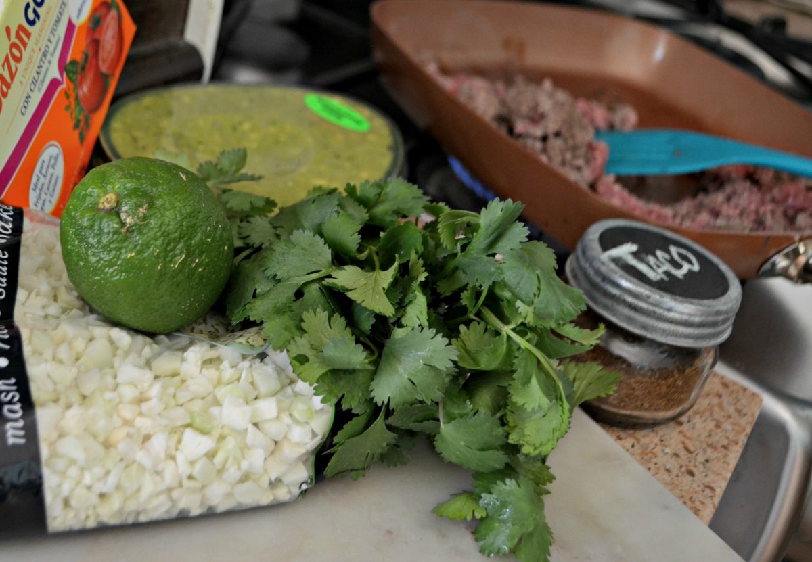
- At what distance from the camera does the spice jar located at (652, 316) appear (mm)? Answer in a sentence.
- It's about 367 mm away.
- Work out how far the spice jar located at (652, 316) is from the point at (29, 124). I need it in mm. Tell me briefly.
- roughly 241 mm
- From where this photo was taken, how far away is the lime located at (147, 243) (mm)? Tell me briefly.
- Roughly 310 mm from the viewpoint.
- I'd like the distance from the camera to the point at (29, 124). I need it in mm. Answer in a sentence.
- The depth is 348 mm.
- Which of these two is further from the camera: the chalkboard label on jar located at (662, 262), the point at (301, 313)? Answer in a sentence.
- I'd go with the chalkboard label on jar located at (662, 262).
